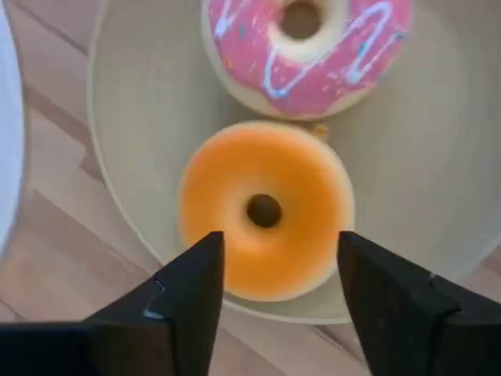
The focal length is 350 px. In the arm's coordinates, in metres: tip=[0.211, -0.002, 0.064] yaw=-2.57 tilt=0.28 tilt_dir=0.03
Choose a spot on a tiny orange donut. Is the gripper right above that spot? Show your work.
Tiny orange donut: at (268, 185)
Going straight down, the gripper lands at: (302, 217)
Gap right in the image ≈ -0.015 m
Gap up in the image ≈ 0.012 m
Image right, in the arm's axes = (cos(yaw), sin(yaw)) = (cos(-2.57), sin(-2.57)) = (-0.841, -0.541)
Image up, in the arm's axes = (-sin(yaw), cos(yaw)) = (0.541, -0.841)
Move = gap right · image right + gap up · image up = -0.015 · (-0.841, -0.541) + 0.012 · (0.541, -0.841) = (0.019, -0.002) m
Goal = tip + move = (0.211, -0.002) + (0.019, -0.002) = (0.230, -0.004) m
Length of the move = √(0.019² + (-0.002)²) = 0.019 m
Lined up (within 0.02 m)? 0.019 < 0.02, so yes
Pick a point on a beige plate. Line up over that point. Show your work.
Beige plate: at (443, 144)
Going straight down, the gripper lands at: (302, 217)
Gap right in the image ≈ 0.059 m
Gap up in the image ≈ 0.030 m
Image right, in the arm's axes = (cos(yaw), sin(yaw)) = (cos(-2.57), sin(-2.57)) = (-0.841, -0.541)
Image up, in the arm's axes = (-sin(yaw), cos(yaw)) = (0.541, -0.841)
Move = gap right · image right + gap up · image up = 0.059 · (-0.841, -0.541) + 0.030 · (0.541, -0.841) = (-0.033, -0.057) m
Goal = tip + move = (0.211, -0.002) + (-0.033, -0.057) = (0.178, -0.059) m
Length of the move = √((-0.033)² + (-0.057)²) = 0.066 m
Already lined up (within 0.02 m)? 0.066 ≥ 0.02, so no
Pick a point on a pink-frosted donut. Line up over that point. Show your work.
Pink-frosted donut: at (298, 79)
Going straight down, the gripper lands at: (302, 217)
Gap right in the image ≈ -0.003 m
Gap up in the image ≈ 0.054 m
Image right, in the arm's axes = (cos(yaw), sin(yaw)) = (cos(-2.57), sin(-2.57)) = (-0.841, -0.541)
Image up, in the arm's axes = (-sin(yaw), cos(yaw)) = (0.541, -0.841)
Move = gap right · image right + gap up · image up = -0.003 · (-0.841, -0.541) + 0.054 · (0.541, -0.841) = (0.032, -0.044) m
Goal = tip + move = (0.211, -0.002) + (0.032, -0.044) = (0.243, -0.046) m
Length of the move = √(0.032² + (-0.044)²) = 0.054 m
Already lined up (within 0.02 m)? 0.054 ≥ 0.02, so no
